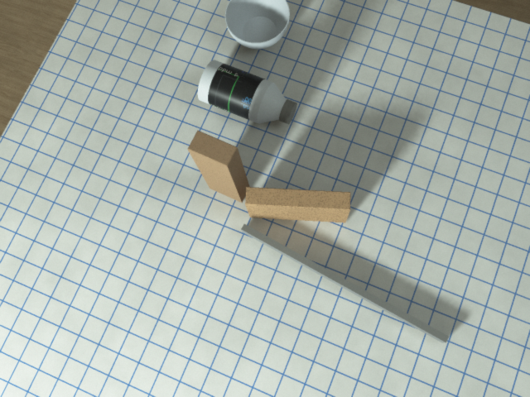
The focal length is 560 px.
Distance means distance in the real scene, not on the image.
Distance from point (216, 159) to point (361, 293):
24.5 centimeters
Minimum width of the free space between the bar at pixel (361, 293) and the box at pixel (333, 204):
1.3 centimeters
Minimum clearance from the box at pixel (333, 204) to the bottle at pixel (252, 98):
10.0 centimeters
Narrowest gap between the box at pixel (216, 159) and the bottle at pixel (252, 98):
7.7 centimeters
